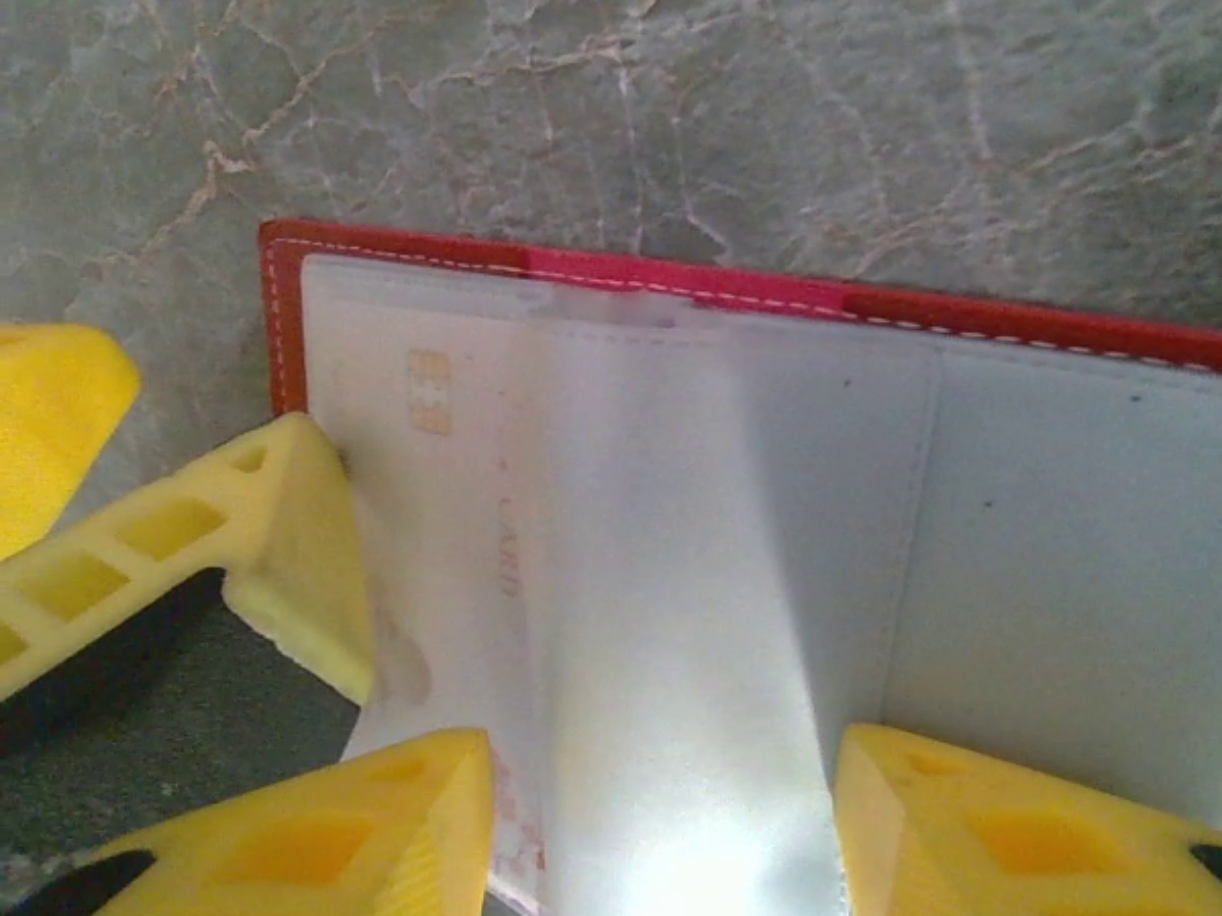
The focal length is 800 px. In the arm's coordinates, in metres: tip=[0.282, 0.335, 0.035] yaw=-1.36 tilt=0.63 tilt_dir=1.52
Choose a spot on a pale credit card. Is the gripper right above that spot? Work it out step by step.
Pale credit card: pixel (439, 521)
Where the gripper would land: (690, 738)
Offset right in the image ~ -0.044 m
Offset up in the image ~ 0.018 m
Image right, in the arm's axes = (cos(yaw), sin(yaw)) = (cos(-1.36), sin(-1.36)) = (0.209, -0.978)
Image up, in the arm's axes = (-sin(yaw), cos(yaw)) = (0.978, 0.209)
Move = offset right * image right + offset up * image up = -0.044 * (0.209, -0.978) + 0.018 * (0.978, 0.209) = (0.008, 0.047) m
Goal = tip + move = (0.282, 0.335) + (0.008, 0.047) = (0.290, 0.382) m
Length of the move = sqrt(0.008**2 + 0.047**2) = 0.048 m
Lined up (within 0.02 m)? 0.048 >= 0.02, so no
